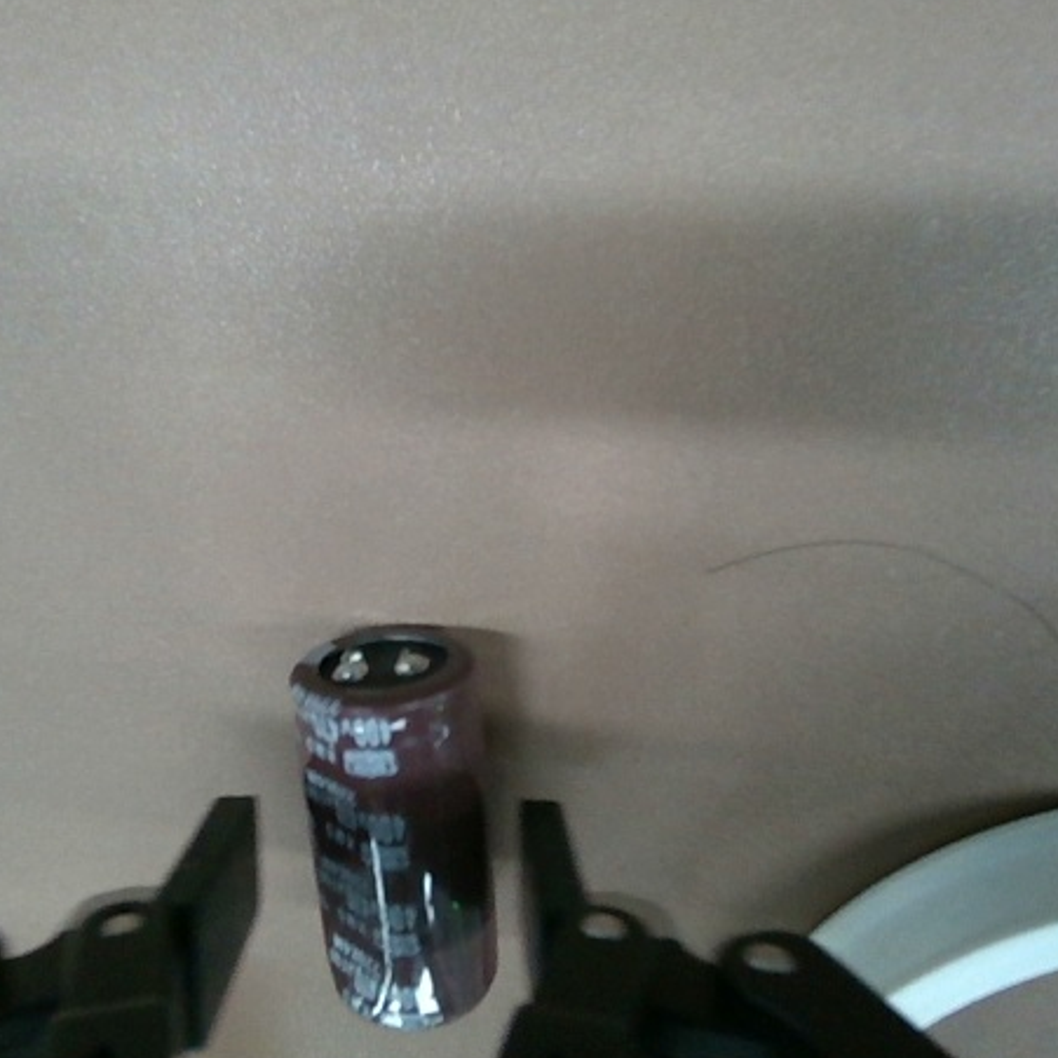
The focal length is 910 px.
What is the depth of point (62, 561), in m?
0.17
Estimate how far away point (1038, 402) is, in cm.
13.4
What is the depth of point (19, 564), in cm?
17.2
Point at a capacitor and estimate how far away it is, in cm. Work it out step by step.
Position in the image: (392, 829)
Edges: (375, 628), (427, 1028)
Span in the image = √((427 - 375)² + (1028 - 628)²) = 403 px
Physical span ≈ 6.6 cm
Distance = focal length · physical span / span in the image = 910 · 6.6 / 403 = 14.9 cm
